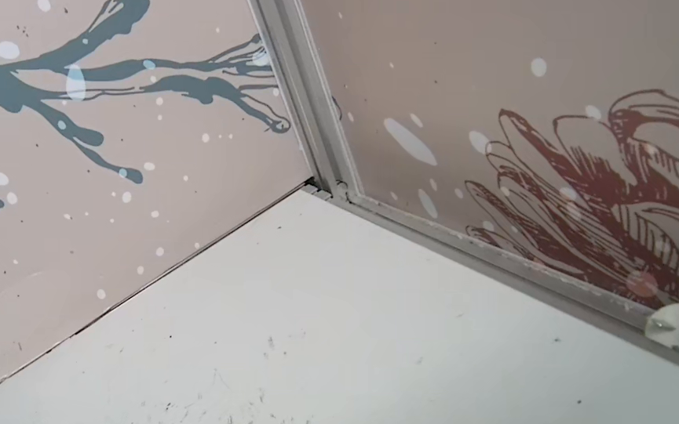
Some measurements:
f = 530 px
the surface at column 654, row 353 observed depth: 29.8 centimeters
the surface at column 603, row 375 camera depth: 29.4 centimeters
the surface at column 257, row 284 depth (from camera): 46.0 centimeters
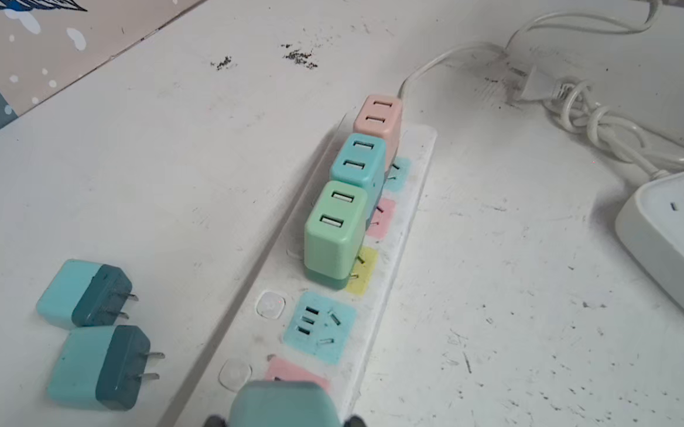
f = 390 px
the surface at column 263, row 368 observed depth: 21.0 centimeters
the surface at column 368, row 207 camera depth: 24.0 centimeters
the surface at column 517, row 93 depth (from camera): 39.1 centimeters
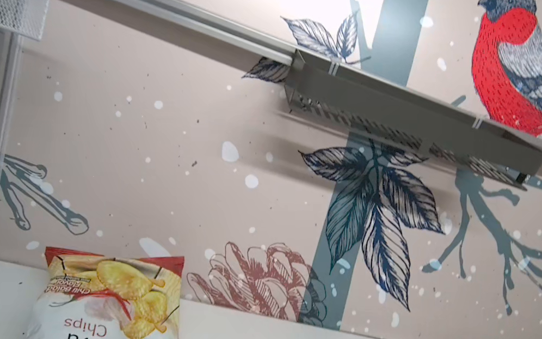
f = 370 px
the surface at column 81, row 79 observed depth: 59.3 centimeters
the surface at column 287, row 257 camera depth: 68.0 centimeters
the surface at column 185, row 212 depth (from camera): 64.5 centimeters
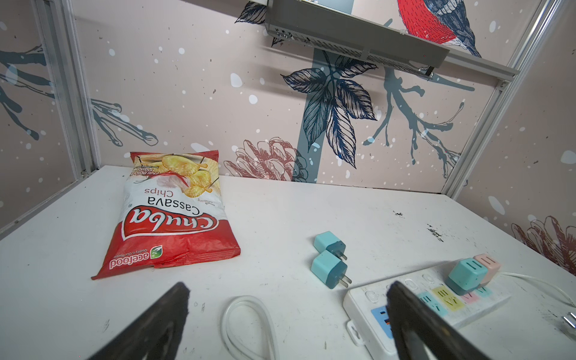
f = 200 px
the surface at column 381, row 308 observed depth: 27.0 centimeters
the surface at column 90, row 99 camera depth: 48.1 centimeters
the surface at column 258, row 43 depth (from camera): 51.2 centimeters
